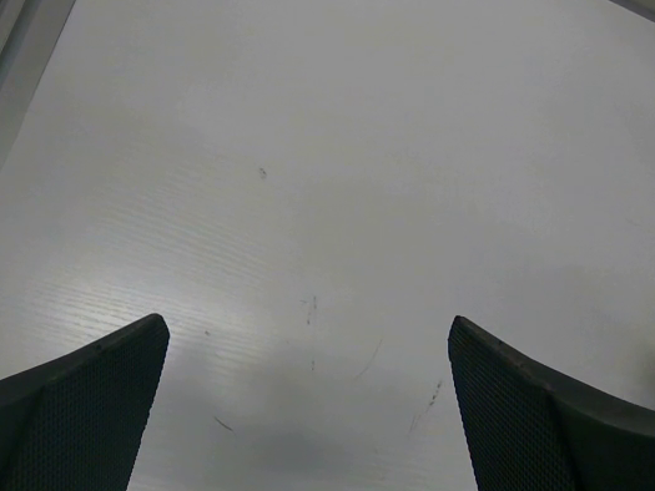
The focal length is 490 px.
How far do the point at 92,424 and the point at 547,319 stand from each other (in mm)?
356

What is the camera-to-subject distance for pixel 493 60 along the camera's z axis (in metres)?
0.421

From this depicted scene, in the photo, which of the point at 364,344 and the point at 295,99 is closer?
the point at 364,344

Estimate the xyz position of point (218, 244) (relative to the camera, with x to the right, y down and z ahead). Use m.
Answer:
(-0.072, 0.000, 0.326)

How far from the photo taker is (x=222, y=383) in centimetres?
30.7

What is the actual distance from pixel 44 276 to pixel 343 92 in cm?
24.2

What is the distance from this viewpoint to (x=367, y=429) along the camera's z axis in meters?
0.324

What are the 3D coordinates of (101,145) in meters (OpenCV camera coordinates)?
(-0.147, -0.065, 0.321)

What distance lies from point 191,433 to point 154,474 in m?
0.031

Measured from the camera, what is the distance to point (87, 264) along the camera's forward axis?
302 mm

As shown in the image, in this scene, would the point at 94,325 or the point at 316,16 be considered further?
the point at 316,16

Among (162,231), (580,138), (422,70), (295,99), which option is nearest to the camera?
(162,231)

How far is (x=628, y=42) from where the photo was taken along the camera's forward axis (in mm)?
469

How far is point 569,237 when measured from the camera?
402mm

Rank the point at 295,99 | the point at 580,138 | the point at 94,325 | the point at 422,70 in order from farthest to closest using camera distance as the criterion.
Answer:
the point at 580,138 > the point at 422,70 > the point at 295,99 > the point at 94,325

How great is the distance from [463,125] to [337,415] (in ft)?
0.806

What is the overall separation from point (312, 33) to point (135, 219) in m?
0.195

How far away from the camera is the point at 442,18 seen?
417 millimetres

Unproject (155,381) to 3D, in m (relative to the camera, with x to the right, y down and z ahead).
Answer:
(-0.050, 0.039, 0.139)

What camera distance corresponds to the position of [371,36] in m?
0.394

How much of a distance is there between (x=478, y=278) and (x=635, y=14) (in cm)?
32.6

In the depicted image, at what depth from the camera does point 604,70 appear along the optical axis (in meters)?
0.453
